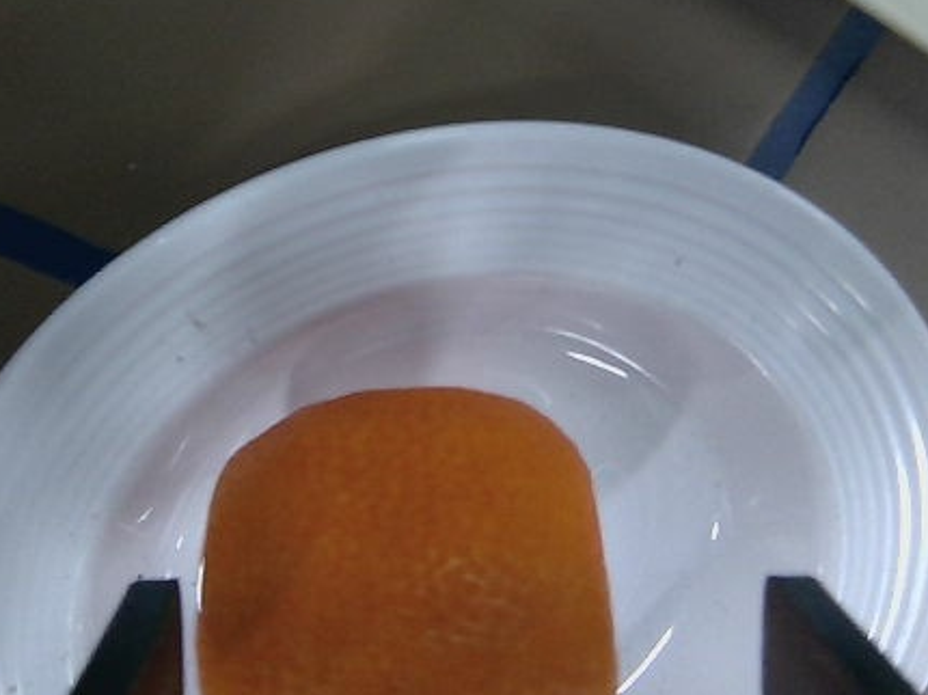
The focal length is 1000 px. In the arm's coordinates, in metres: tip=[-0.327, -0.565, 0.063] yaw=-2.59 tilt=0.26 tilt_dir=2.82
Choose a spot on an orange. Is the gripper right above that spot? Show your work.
Orange: at (406, 590)
Going straight down, the gripper lands at: (463, 609)
Error right in the picture ≈ -0.010 m
Error up in the picture ≈ 0.006 m
Picture right, in the arm's axes = (cos(yaw), sin(yaw)) = (cos(-2.59), sin(-2.59)) = (-0.852, -0.524)
Picture up, in the arm's axes = (-sin(yaw), cos(yaw)) = (0.524, -0.852)
Move = error right * picture right + error up * picture up = -0.010 * (-0.852, -0.524) + 0.006 * (0.524, -0.852) = (0.012, 0.000) m
Goal = tip + move = (-0.327, -0.565) + (0.012, 0.000) = (-0.315, -0.565) m
Length of the move = sqrt(0.012^2 + 0.000^2) = 0.012 m
Lined up (within 0.02 m)? 0.012 < 0.02, so yes
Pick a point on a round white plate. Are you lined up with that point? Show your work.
Round white plate: at (741, 374)
Going straight down, the gripper lands at: (463, 609)
Error right in the picture ≈ 0.069 m
Error up in the picture ≈ 0.014 m
Picture right, in the arm's axes = (cos(yaw), sin(yaw)) = (cos(-2.59), sin(-2.59)) = (-0.852, -0.524)
Picture up, in the arm's axes = (-sin(yaw), cos(yaw)) = (0.524, -0.852)
Move = error right * picture right + error up * picture up = 0.069 * (-0.852, -0.524) + 0.014 * (0.524, -0.852) = (-0.051, -0.048) m
Goal = tip + move = (-0.327, -0.565) + (-0.051, -0.048) = (-0.378, -0.613) m
Length of the move = sqrt((-0.051)^2 + (-0.048)^2) = 0.070 m
Lined up (within 0.02 m)? 0.070 >= 0.02, so no
